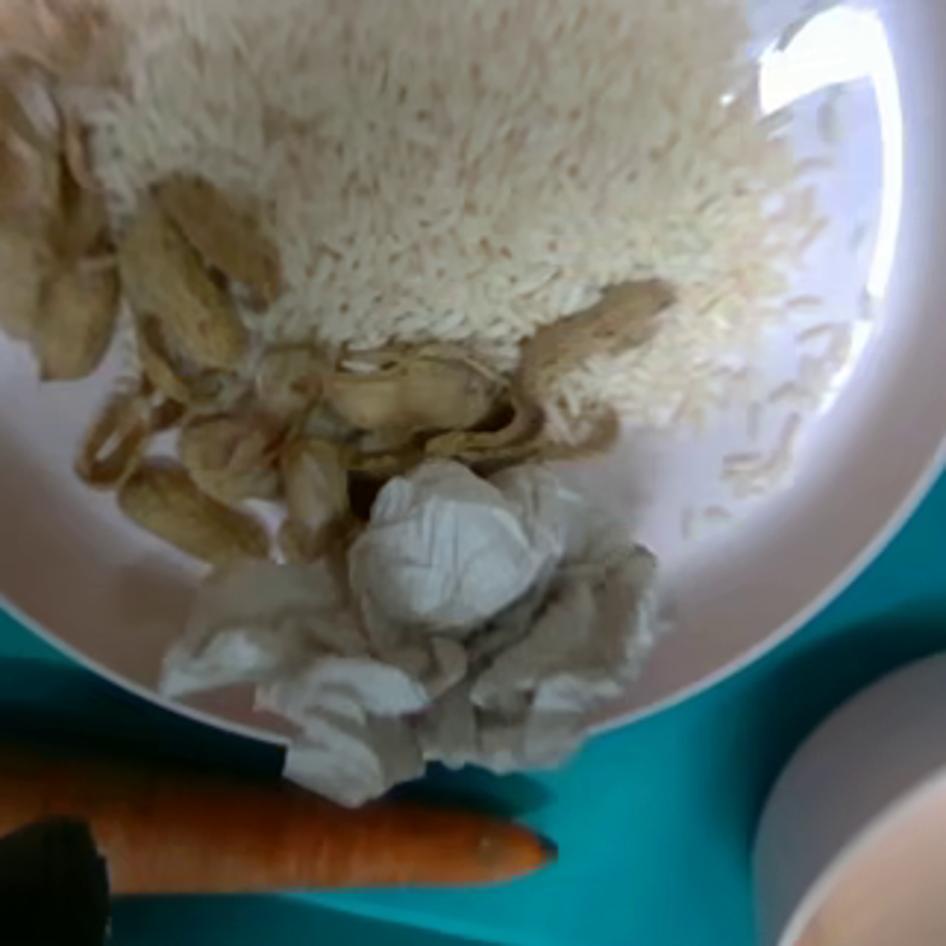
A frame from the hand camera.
how far in front of the tool tip is the carrot seen at (x=201, y=832), along the approach
Answer:
About 6.0 centimeters.
Is the white plate seen at (x=900, y=74) to your left, gripper-wise?
Answer:
Nope.
Say whether the arm needs to shift left or right to align with the carrot seen at (x=201, y=832).
Answer:
Left.
Estimate how much forward motion is left before the fingertips come level with the white plate seen at (x=900, y=74).
Answer:
About 9.6 centimeters.
